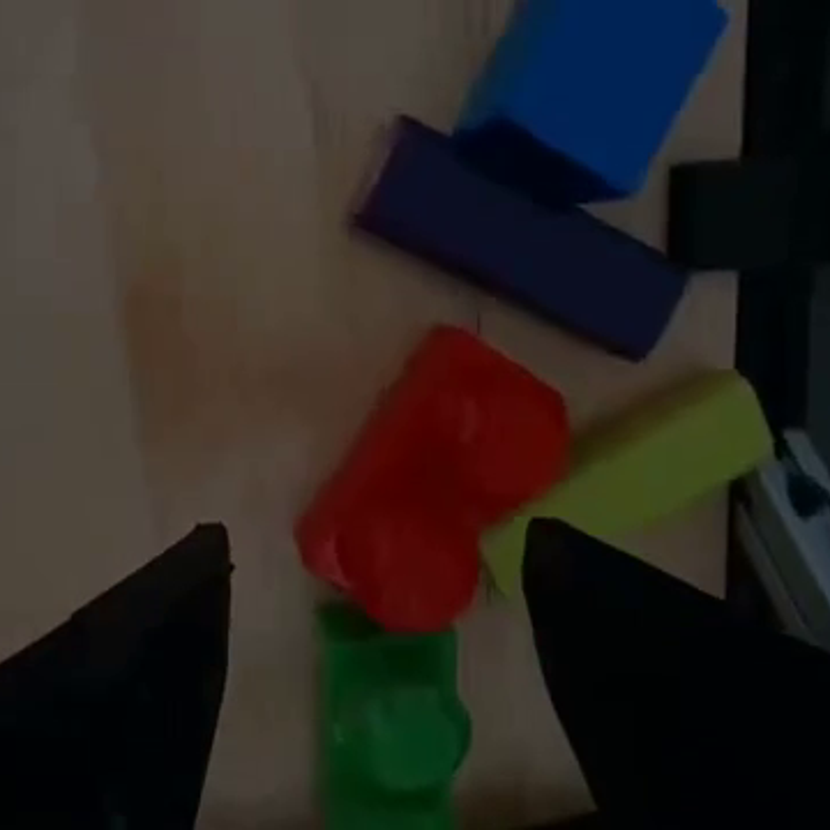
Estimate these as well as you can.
the blue block at x=595, y=65 forward distance from tips along the gripper's axis (mm)	56
the red block at x=457, y=457 lateral side vs the fingertips	right
remaining gripper advance to the red block at x=457, y=457 (mm)	43
the blue block at x=595, y=65 left/right of gripper	right
the blue block at x=595, y=65 vertical alignment error from the tool axis, hand camera (mm)	71 up
